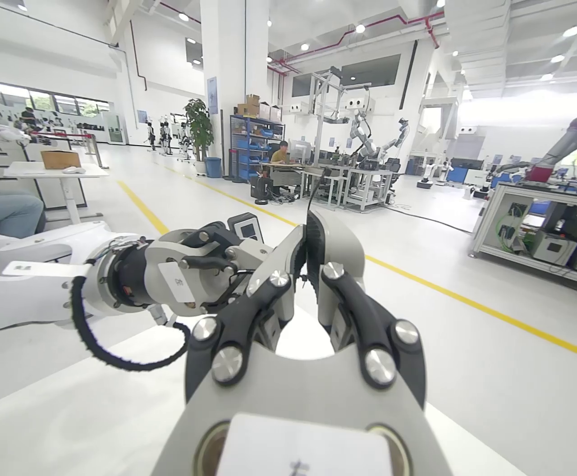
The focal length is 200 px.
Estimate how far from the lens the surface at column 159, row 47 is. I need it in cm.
Roughly 600.8 centimetres.

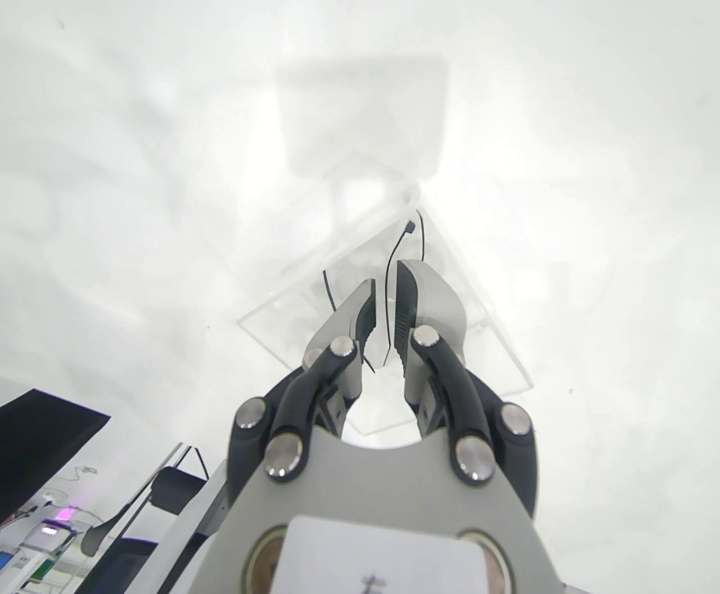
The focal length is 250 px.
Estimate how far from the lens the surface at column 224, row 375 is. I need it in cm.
Roughly 19.1 centimetres.

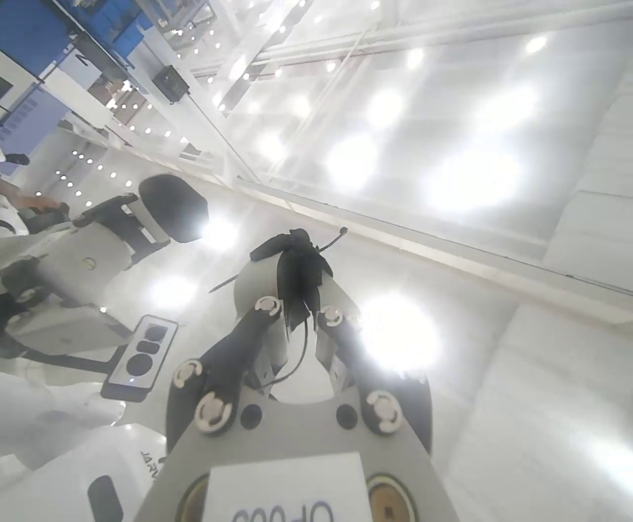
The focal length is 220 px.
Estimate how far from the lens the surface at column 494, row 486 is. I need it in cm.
Roughly 149.8 centimetres.

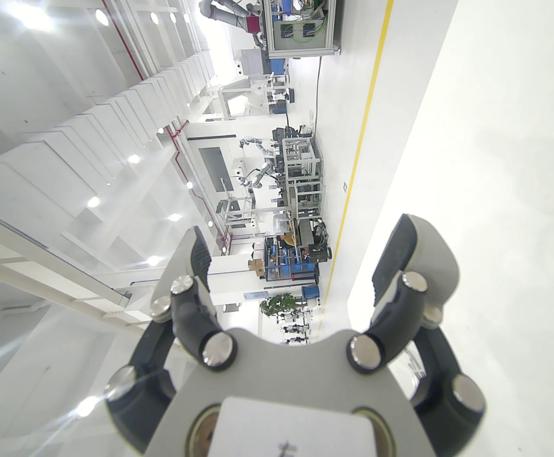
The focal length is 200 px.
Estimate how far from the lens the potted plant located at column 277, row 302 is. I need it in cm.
Roughly 593.3 centimetres.

